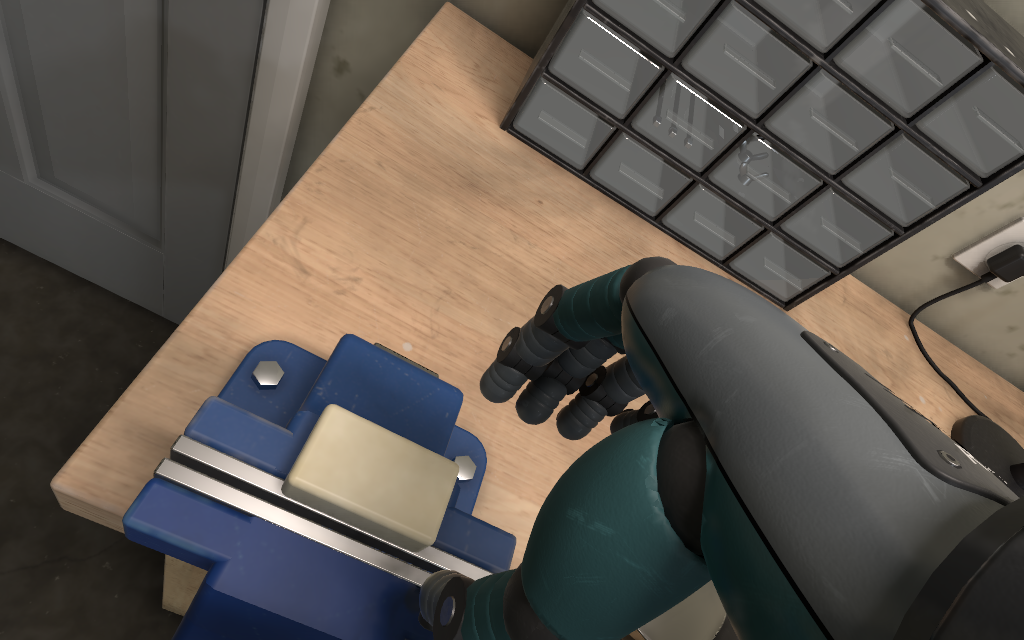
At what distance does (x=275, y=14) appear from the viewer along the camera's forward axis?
0.620m

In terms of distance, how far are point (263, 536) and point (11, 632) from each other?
103.4 cm

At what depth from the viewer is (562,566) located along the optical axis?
0.103 metres

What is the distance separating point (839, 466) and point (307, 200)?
43.6cm

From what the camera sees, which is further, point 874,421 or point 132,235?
point 132,235

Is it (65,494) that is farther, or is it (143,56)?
(143,56)

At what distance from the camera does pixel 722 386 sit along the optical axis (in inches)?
3.74

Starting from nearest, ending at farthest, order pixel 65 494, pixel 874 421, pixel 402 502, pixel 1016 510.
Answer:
1. pixel 1016 510
2. pixel 874 421
3. pixel 402 502
4. pixel 65 494

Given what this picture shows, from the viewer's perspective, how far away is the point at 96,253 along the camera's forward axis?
3.581 feet

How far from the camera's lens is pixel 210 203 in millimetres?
899

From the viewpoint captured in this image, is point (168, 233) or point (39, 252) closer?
point (168, 233)

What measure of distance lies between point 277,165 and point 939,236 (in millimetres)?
870

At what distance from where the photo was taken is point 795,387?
3.49 inches

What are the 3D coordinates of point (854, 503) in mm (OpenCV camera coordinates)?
(42, 23, 72)

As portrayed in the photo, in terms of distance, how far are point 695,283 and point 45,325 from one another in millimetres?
1356

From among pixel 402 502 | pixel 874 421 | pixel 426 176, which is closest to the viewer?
pixel 874 421

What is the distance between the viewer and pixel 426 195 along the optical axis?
50.9cm

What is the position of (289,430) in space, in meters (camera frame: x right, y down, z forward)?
(-0.090, 0.045, 0.235)

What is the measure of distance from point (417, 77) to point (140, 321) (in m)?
0.937

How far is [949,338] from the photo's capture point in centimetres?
86.1

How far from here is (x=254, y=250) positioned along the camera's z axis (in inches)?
15.97

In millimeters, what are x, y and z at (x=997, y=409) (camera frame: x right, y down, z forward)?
(689, 127, 824)

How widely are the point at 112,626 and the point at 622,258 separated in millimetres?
1009
